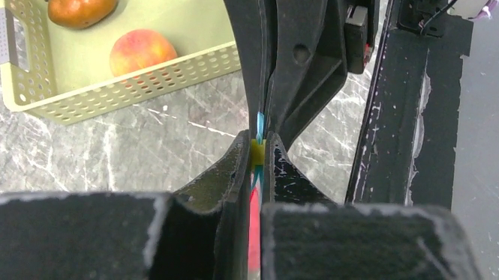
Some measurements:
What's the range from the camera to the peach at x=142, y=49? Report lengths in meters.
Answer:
0.382 meters
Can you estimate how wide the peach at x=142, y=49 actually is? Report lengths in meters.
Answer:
0.070 meters
